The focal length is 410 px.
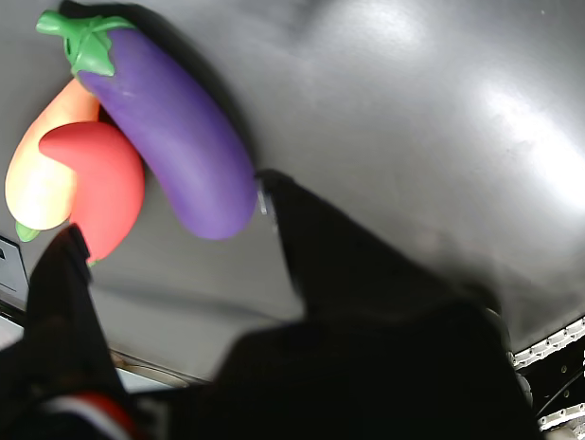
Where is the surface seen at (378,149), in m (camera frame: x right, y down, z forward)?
(0.041, -0.034, 0.192)

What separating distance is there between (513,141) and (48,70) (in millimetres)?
238

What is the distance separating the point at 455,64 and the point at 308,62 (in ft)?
0.207

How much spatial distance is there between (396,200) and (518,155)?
7.4 cm

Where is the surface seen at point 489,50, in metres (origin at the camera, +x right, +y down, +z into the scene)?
(0.083, -0.071, 0.141)

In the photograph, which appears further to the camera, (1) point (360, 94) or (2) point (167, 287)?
(2) point (167, 287)

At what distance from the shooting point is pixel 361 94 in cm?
16.9

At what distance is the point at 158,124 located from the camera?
152 millimetres

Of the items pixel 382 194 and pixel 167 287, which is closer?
pixel 382 194

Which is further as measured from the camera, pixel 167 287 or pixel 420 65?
pixel 167 287

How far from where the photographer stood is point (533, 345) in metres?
0.364

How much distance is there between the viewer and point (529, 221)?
217mm

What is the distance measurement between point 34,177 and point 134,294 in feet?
0.611

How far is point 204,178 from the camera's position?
0.559 ft

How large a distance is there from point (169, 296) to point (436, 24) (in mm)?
292

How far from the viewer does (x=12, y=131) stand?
0.199 meters

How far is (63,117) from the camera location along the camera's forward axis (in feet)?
0.528

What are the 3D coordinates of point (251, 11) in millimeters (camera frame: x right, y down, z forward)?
(-16, -82, 144)

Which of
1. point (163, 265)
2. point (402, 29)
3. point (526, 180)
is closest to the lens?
point (402, 29)

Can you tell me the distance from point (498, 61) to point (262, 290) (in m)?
0.231

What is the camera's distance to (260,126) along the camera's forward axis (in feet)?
0.618

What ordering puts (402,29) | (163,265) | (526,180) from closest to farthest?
(402,29), (526,180), (163,265)

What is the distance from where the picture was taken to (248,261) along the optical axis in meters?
0.277
